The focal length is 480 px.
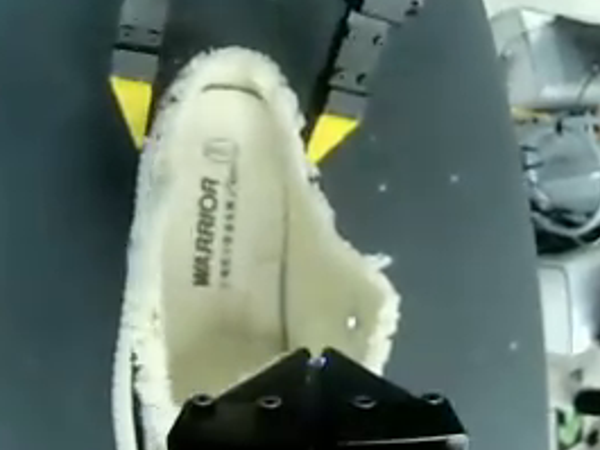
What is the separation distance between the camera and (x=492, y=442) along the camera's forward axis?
11.93 inches

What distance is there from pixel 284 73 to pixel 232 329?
0.143 metres

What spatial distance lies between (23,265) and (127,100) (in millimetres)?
101

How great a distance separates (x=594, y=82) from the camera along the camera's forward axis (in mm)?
997

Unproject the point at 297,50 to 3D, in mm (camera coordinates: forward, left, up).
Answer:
(267, 2, 101)

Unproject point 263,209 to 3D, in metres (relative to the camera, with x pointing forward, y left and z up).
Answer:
(0.228, 0.017, 0.007)

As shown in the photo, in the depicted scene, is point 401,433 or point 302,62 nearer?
point 401,433

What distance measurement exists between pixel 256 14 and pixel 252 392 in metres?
0.227

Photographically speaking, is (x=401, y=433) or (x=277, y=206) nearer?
(x=401, y=433)

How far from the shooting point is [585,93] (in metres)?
0.985

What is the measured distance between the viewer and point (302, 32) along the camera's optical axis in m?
0.268

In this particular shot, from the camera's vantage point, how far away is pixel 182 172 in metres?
0.215

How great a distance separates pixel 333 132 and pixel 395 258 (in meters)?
0.094

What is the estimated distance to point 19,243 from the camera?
0.212 m

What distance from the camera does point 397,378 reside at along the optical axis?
0.278 meters

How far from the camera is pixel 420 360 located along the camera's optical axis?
284 mm

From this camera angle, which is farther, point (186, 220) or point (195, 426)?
point (186, 220)
